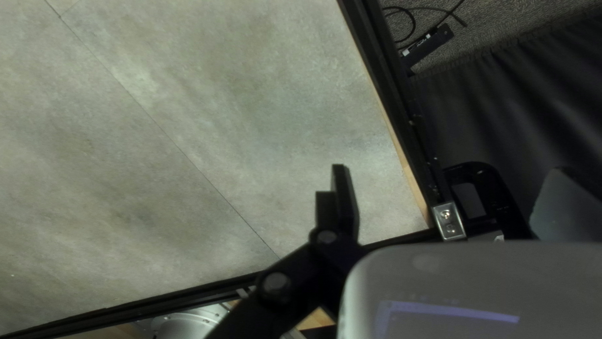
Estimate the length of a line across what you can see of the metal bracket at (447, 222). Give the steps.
True size ≈ 2.0 cm
Edge pixels: (437, 226), (460, 218)
Size in pixels = √((460 - 437)² + (226 - 218)²) = 24 px
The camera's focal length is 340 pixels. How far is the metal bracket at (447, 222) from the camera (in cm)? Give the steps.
Distance from the camera = focal length × true size / size in pixels = 340 × 2.0 / 24 = 28.3 cm
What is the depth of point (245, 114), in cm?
25.5
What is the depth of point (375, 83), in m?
0.230
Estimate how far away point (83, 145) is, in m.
0.291
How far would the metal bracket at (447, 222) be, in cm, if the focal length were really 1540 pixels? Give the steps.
Distance from the camera = focal length × true size / size in pixels = 1540 × 2.0 / 24 = 128.3 cm
